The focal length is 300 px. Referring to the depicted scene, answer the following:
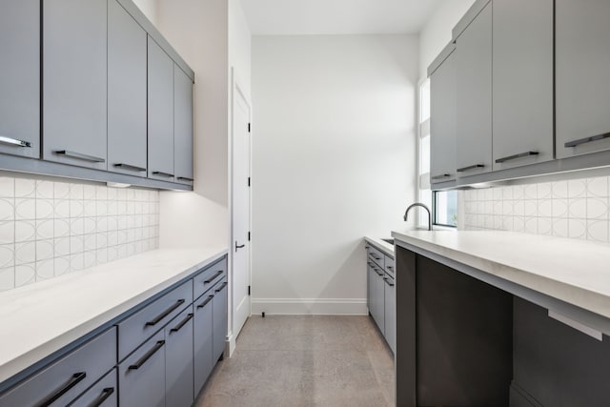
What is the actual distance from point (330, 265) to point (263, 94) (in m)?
2.15

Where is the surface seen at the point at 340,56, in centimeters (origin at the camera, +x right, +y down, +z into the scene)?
(42, -174, 360)

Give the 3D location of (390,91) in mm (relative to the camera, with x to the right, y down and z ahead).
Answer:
(1005, -1313, 3586)

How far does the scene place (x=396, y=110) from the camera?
3.59 m

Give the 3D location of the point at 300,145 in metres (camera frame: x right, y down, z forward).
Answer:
(-0.05, -0.69, 3.59)

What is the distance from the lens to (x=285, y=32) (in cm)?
354

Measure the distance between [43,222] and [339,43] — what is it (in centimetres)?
334

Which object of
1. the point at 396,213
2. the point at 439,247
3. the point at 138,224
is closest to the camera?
the point at 439,247

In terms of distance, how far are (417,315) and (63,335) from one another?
1733 millimetres

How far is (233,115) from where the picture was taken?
2682mm

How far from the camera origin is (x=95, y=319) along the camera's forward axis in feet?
3.13

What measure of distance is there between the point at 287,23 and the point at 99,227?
2824 millimetres

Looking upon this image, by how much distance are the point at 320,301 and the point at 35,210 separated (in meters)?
2.82

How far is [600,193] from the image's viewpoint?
4.55ft

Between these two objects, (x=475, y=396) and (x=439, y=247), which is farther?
(x=475, y=396)

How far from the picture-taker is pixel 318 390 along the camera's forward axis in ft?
6.94

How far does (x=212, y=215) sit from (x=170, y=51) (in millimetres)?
1229

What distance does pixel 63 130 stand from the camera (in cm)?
121

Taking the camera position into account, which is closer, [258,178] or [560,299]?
[560,299]

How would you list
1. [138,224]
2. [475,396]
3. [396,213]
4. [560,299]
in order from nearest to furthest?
[560,299], [475,396], [138,224], [396,213]

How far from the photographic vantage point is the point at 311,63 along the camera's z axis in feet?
11.8

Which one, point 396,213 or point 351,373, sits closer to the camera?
point 351,373

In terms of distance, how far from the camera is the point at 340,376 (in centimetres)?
228
